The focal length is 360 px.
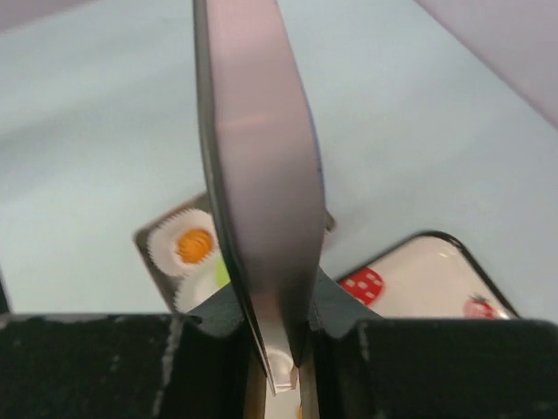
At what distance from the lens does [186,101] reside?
1.636 feet

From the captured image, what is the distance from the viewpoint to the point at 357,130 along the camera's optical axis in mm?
479

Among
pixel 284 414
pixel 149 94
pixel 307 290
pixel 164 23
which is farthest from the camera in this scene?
pixel 164 23

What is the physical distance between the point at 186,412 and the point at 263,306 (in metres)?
0.031

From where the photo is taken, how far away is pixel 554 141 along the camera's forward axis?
473 millimetres

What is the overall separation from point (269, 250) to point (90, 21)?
660 millimetres

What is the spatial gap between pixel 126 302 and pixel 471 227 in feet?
1.335

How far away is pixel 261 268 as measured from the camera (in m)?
0.061

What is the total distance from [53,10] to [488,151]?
703 mm

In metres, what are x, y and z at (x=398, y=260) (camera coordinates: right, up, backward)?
(0.136, -0.058, -0.400)

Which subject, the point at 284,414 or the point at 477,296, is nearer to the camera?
the point at 284,414

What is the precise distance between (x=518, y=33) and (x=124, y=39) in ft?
1.844

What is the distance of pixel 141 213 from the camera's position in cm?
43.0

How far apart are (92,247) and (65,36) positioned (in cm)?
36.0

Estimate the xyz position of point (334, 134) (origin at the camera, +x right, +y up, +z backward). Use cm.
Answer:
(7.4, 10.0, -47.7)

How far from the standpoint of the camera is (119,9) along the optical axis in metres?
0.575

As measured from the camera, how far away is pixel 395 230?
421 mm

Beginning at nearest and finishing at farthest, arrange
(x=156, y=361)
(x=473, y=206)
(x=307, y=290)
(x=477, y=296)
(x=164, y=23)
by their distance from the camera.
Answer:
(x=156, y=361) < (x=307, y=290) < (x=477, y=296) < (x=473, y=206) < (x=164, y=23)

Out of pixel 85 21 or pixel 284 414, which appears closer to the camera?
pixel 284 414

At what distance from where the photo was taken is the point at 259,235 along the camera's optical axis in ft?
0.187

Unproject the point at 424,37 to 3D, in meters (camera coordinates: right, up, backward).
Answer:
(0.227, 0.268, -0.551)

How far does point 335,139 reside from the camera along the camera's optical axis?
474 mm

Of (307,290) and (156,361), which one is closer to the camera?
(156,361)
